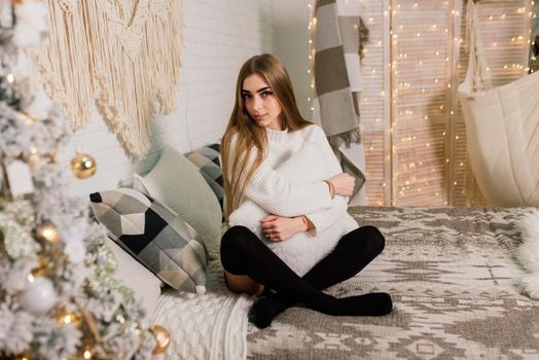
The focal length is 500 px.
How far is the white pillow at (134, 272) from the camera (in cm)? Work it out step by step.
Opposite edges: (106, 240), (157, 302)
Real span ≈ 23.4 cm
Apparent span = √((157 − 106)² + (302 − 240)²) = 80 px
Distance = focal length × real span / apparent span = 500 × 23.4 / 80 = 146.2 cm
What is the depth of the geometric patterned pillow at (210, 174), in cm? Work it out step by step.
Opposite edges: (185, 153), (223, 210)
Real span ≈ 31.0 cm
Apparent span = √((223 − 185)² + (210 − 153)²) = 69 px
Distance = focal length × real span / apparent span = 500 × 31.0 / 69 = 224.6 cm
